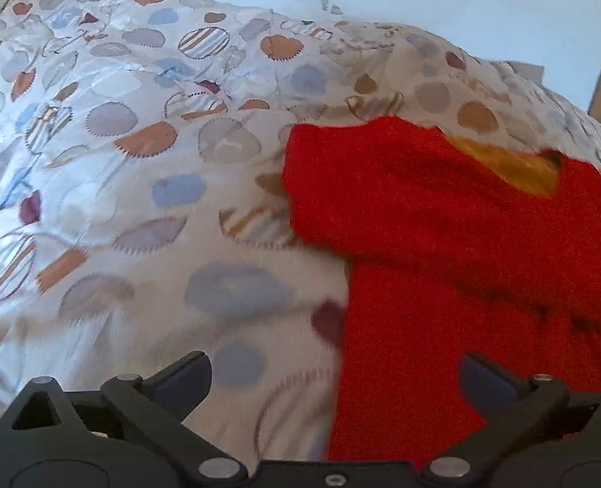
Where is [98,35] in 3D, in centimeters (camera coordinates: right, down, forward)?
(-32.3, -32.6, 49.6)

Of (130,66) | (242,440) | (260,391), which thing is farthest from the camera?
(130,66)

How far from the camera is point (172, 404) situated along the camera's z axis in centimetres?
10.7

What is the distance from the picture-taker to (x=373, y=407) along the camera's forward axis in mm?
192

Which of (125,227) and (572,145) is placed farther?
(572,145)

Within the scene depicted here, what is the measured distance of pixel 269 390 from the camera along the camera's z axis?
0.207 m

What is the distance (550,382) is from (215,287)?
21.2 cm

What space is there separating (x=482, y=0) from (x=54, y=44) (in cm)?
136.7

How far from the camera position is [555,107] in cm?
62.0

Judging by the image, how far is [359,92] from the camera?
0.519 metres

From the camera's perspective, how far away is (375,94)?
51.7 centimetres

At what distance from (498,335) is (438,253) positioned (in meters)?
0.074

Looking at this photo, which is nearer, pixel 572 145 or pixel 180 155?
pixel 180 155

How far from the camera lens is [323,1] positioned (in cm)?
124.4

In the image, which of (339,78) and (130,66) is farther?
(339,78)

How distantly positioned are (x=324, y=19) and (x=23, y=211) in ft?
4.257

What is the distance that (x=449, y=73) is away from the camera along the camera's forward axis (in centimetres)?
56.8

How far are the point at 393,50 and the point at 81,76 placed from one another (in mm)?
460

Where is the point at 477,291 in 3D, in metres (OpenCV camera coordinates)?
(0.123, 0.033, 0.256)

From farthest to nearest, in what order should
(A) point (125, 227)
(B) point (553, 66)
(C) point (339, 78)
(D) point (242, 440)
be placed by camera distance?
1. (B) point (553, 66)
2. (C) point (339, 78)
3. (A) point (125, 227)
4. (D) point (242, 440)

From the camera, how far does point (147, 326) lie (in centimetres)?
22.4

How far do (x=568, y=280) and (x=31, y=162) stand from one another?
0.530 m

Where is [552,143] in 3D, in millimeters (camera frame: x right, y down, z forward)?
(401, -168, 526)
